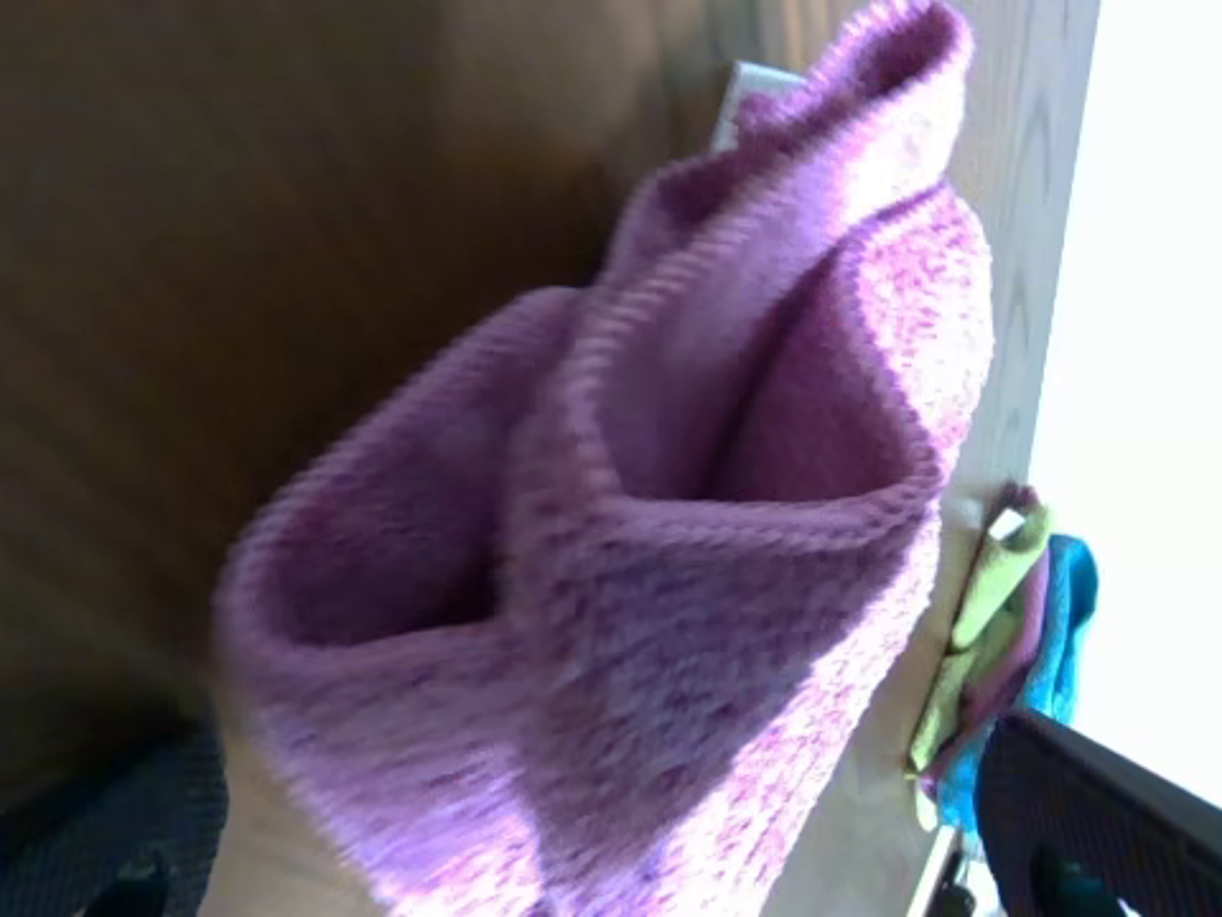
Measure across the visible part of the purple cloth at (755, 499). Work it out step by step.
True span: about 13.0 cm
Edge pixels: (344, 846), (989, 303)
Span in pixels = sqrt((989 - 344)^2 + (846 - 303)^2) = 843 px
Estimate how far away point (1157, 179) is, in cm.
47.3
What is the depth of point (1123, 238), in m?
0.511
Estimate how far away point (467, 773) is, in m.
0.095
